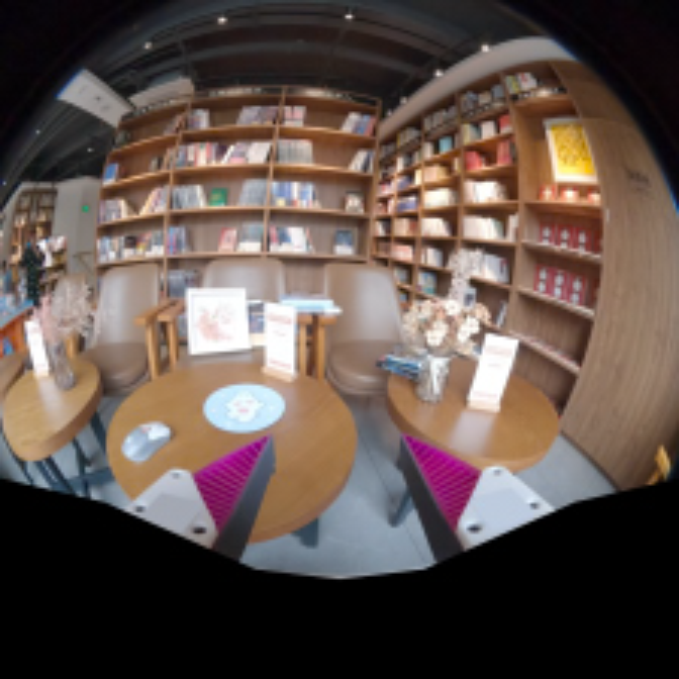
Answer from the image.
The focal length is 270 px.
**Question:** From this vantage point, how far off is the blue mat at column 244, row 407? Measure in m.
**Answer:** 0.59

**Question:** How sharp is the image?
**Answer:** It is rather soft and low in resolution, with fine text too blurry to read.

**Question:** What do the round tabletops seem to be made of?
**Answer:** They seem to be made of wood.

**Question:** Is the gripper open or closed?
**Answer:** Open

